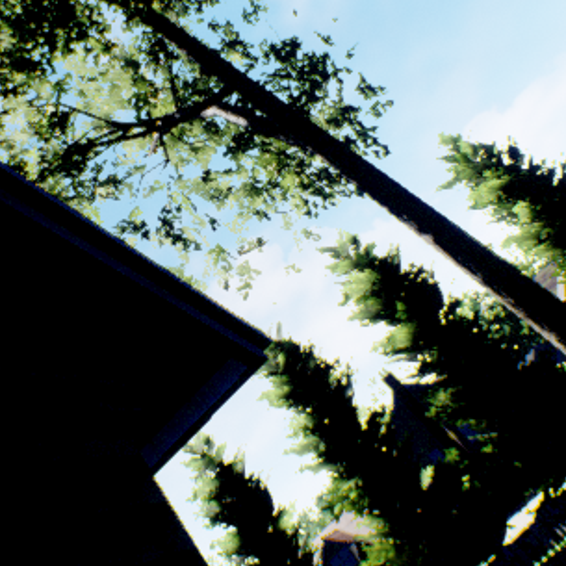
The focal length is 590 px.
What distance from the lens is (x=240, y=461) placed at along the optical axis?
24.4 m

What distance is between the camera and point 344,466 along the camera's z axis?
23609 mm

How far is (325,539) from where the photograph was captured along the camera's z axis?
5040 centimetres

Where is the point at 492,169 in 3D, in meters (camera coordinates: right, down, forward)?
(7.92, -4.55, 23.82)

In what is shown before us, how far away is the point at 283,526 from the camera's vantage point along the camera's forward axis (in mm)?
24479

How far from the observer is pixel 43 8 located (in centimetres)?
1289

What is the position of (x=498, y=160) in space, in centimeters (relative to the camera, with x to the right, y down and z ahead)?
(829, -501, 2425)

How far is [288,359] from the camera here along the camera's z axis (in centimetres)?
2453

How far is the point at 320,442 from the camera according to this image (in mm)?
23801

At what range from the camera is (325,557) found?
50.3 meters

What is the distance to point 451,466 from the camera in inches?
875

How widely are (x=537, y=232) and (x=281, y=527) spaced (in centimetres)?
1481

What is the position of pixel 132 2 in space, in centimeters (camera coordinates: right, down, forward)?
(-301, -557, 1085)
